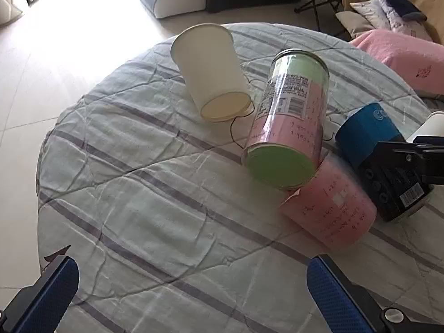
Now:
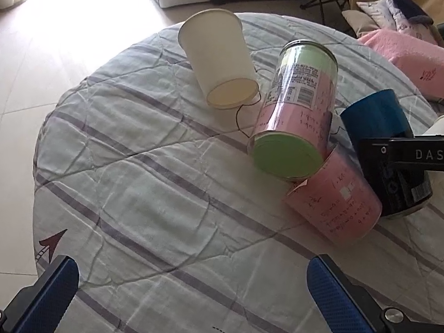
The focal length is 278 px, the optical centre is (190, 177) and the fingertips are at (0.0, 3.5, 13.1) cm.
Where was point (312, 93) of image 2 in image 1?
[303, 103]
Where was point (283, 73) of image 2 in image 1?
[275, 84]
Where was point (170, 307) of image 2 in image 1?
[172, 316]
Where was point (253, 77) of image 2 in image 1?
[245, 89]
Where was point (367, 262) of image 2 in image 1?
[364, 266]
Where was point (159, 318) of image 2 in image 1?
[162, 328]
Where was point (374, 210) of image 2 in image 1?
[368, 215]
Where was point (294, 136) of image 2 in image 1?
[285, 147]
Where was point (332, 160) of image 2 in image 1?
[324, 168]
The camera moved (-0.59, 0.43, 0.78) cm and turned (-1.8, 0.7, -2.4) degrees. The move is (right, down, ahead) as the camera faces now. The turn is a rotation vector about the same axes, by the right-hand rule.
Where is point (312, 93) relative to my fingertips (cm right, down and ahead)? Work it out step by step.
Match in image 1: (303, 103)
Lens distortion: too large to triangulate
Depth by eye ~ 20.8 cm
Right of the camera ~ 10.2 cm
Down from the camera ~ -7.0 cm
From the fingertips = (right, down, depth) - fingertips = (10.2, -7.0, 20.8) - (0.0, 3.5, 13.1) = (10.2, -10.5, 7.7) cm
Between the fingers? no
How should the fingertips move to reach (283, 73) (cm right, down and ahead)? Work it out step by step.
Match in image 1: (275, 84)
Lens distortion: too large to triangulate
Depth by eye ~ 23.2 cm
Right of the camera ~ 8.6 cm
Down from the camera ~ -9.5 cm
From the fingertips = (right, down, depth) - fingertips = (8.6, -9.5, 23.2) - (0.0, 3.5, 13.1) = (8.6, -13.0, 10.1) cm
Between the fingers? no
